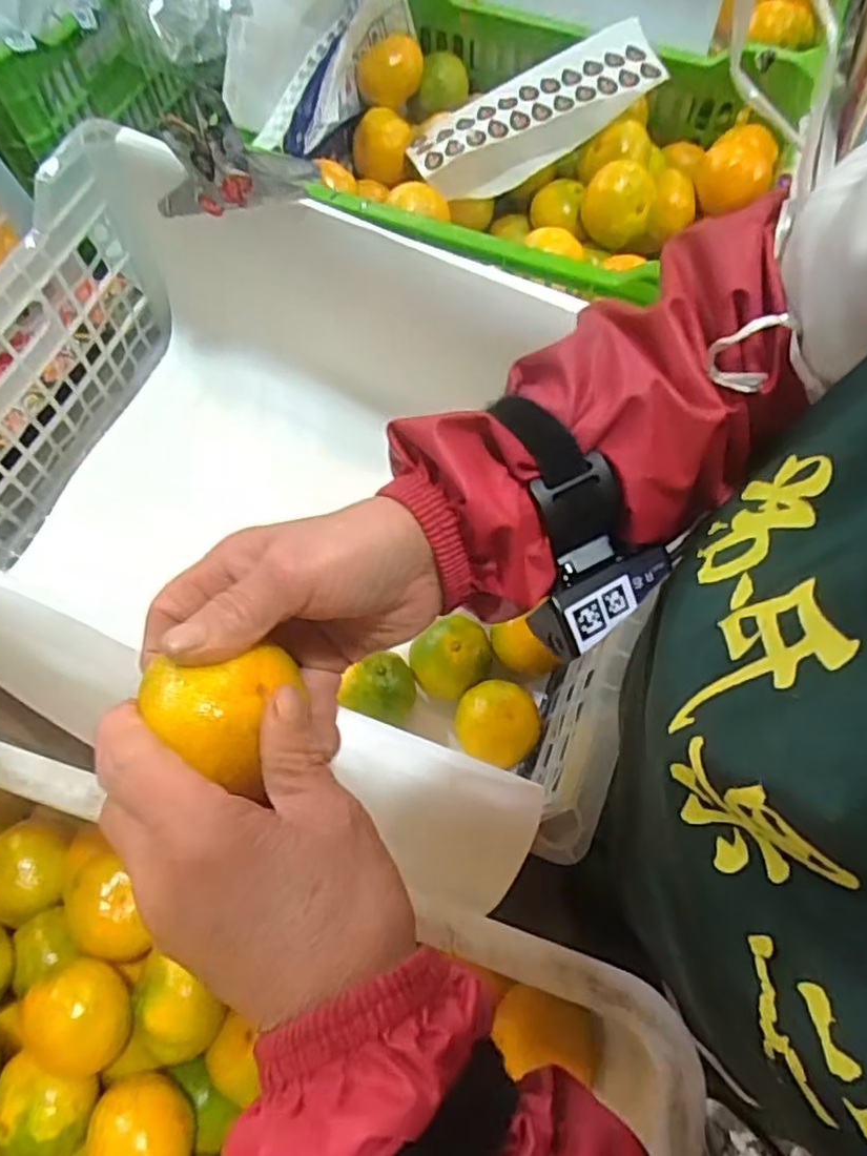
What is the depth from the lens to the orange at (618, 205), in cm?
59.7
